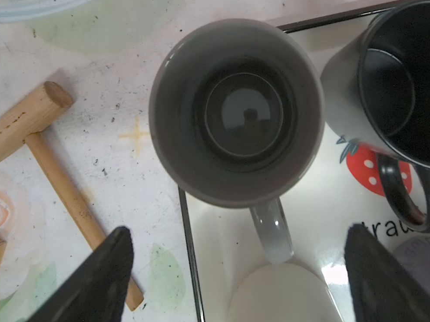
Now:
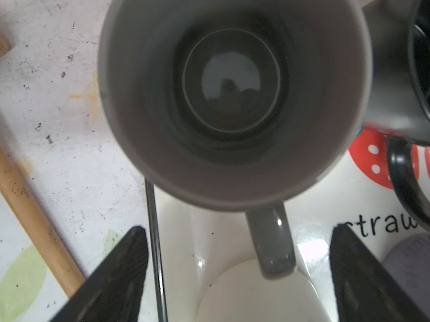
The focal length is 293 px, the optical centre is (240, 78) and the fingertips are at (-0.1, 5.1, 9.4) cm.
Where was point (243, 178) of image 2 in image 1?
[249, 187]
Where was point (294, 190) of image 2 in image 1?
[285, 188]
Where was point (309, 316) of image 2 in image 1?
[322, 312]
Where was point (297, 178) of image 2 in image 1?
[287, 179]
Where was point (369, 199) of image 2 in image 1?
[370, 208]
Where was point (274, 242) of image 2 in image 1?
[276, 234]
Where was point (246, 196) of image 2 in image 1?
[252, 196]
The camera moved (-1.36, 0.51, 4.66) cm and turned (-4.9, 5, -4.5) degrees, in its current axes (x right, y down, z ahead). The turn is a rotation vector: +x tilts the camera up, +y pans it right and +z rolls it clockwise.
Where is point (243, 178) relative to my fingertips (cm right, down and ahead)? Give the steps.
Same point in image 1: (249, 187)
Lens distortion: small
Without the rotation = (249, 187) rotated by (4.9, -5, 4.5) degrees = (216, 159)
Parallax in x = 216 − 243 = -27 px
Pixels from centre = 216 − 240 = -24 px
Depth = (focal length × move right − pixels from centre × move ahead) ÷ parallax = (293 × (-1.36) − (-24) × 4.66) ÷ (-27) = (-398.48 − (-111.84)) ÷ (-27) = -286.64 ÷ (-27) = 10.6 cm
Right of the camera ≈ 0.1 cm
Down from the camera ≈ 3.4 cm
From the fingertips = (right, down, depth) − fingertips = (0.1, 3.4, 10.6) − (-0.1, 5.1, 9.4) = (0.2, -1.7, 1.2) cm
Would the fingertips close on that exact spot? no
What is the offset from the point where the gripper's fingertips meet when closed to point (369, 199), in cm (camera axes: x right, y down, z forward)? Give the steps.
Same point in image 1: (370, 208)
Lens distortion: small
Without the rotation = (370, 208) rotated by (4.9, -5, 4.5) degrees = (328, 184)
Parallax in x = 328 − 369 = -41 px
Pixels from centre = 328 − 240 = 88 px
Depth = (focal length × move right − pixels from centre × move ahead) ÷ parallax = (293 × (-1.36) − 88 × 4.66) ÷ (-41) = (-398.48 − 410.08) ÷ (-41) = -808.56 ÷ (-41) = 19.7 cm
Right of the camera ≈ 8.7 cm
Down from the camera ≈ 7.7 cm
From the fingertips = (right, down, depth) − fingertips = (8.7, 7.7, 19.7) − (-0.1, 5.1, 9.4) = (8.8, 2.6, 10.3) cm
Would the fingertips close on that exact spot? no
